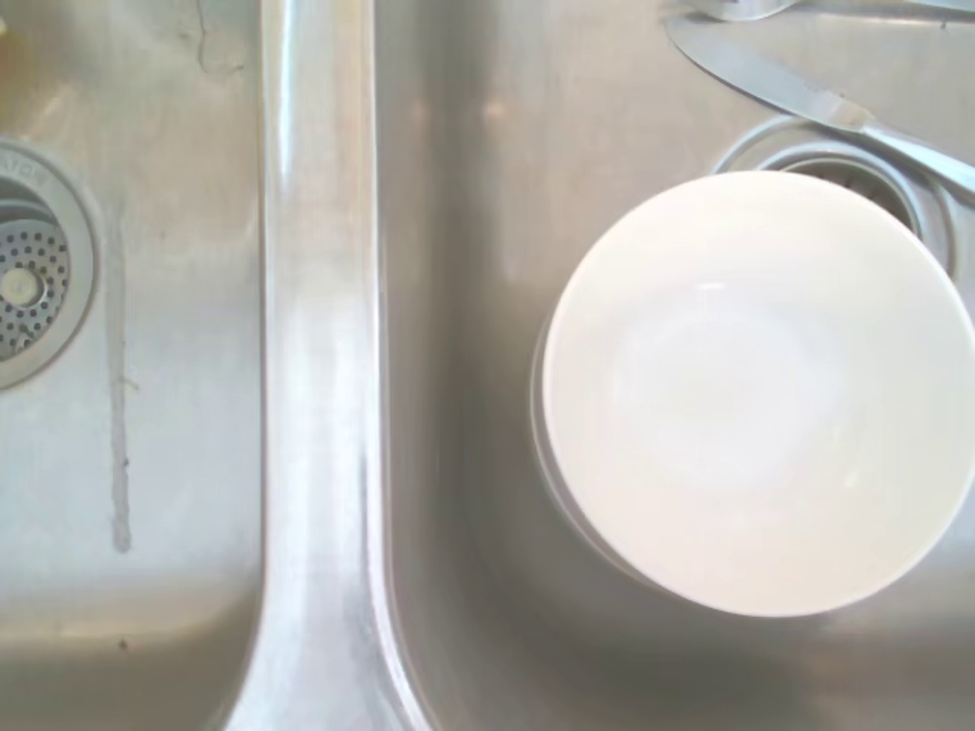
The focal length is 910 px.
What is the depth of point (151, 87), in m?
0.425
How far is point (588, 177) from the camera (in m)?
0.424
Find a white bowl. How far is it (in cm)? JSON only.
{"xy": [754, 389], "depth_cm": 33.9}
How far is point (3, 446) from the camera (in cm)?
41.6
